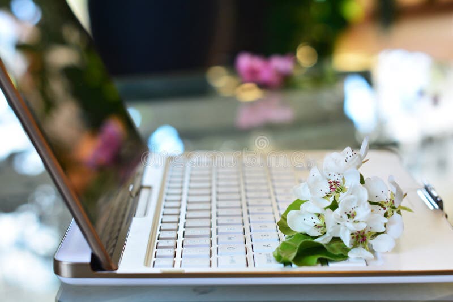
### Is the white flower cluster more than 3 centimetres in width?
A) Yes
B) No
A

